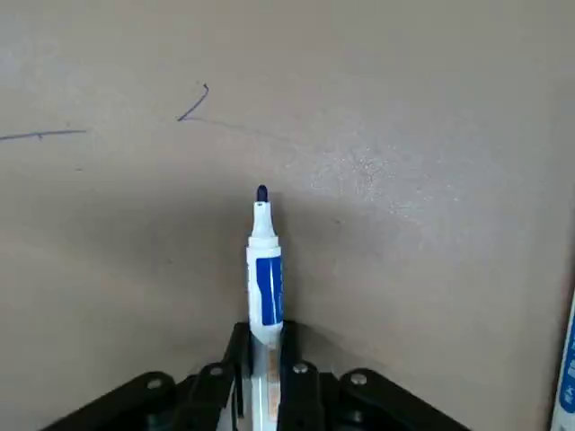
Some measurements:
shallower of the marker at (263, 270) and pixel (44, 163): marker at (263, 270)
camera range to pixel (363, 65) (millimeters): 152
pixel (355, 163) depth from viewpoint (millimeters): 153
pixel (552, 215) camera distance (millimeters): 149
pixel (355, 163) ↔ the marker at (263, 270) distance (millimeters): 61
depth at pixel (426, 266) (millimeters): 152
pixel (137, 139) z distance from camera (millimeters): 157
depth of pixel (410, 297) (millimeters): 153
